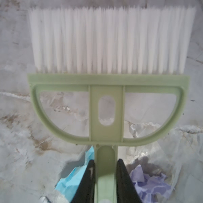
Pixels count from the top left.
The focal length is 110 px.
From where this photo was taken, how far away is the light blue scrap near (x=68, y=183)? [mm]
The light blue scrap near (x=68, y=183) lies at roughly 165 mm from the camera.

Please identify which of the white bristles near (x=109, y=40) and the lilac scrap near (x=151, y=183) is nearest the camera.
In the comparison between the white bristles near (x=109, y=40) and the lilac scrap near (x=151, y=183), the closer to the camera is the white bristles.

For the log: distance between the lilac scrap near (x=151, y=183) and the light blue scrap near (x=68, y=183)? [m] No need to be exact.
The vector from the lilac scrap near (x=151, y=183) to the light blue scrap near (x=68, y=183) has a length of 0.11 m.

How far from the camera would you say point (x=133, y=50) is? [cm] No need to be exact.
In camera coordinates, point (x=133, y=50) has a depth of 7 cm.

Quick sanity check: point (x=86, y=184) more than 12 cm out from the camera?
no

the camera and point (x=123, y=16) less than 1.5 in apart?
no

